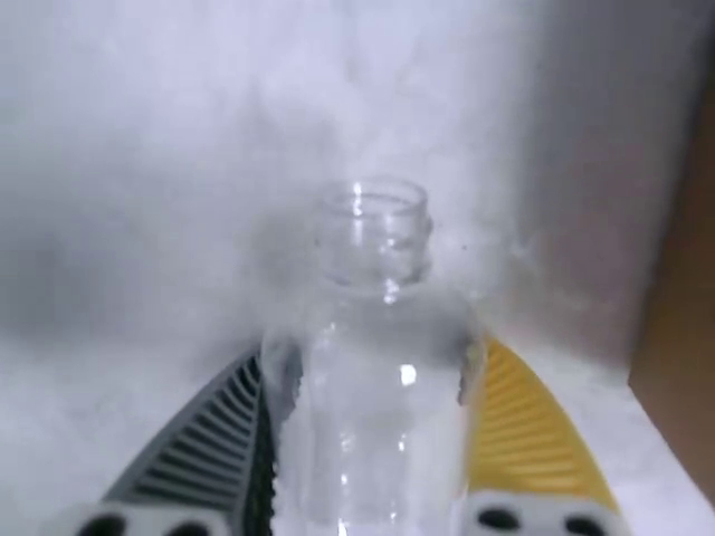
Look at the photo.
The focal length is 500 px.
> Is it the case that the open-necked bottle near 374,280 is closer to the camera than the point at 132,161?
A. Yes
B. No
B.
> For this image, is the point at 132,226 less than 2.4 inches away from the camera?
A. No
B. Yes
A.
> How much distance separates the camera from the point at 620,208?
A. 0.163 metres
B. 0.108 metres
B.
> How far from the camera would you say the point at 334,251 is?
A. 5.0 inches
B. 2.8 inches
A.
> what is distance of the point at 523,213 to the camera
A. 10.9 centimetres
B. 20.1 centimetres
A.
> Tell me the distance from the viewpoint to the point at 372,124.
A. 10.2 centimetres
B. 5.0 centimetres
A.
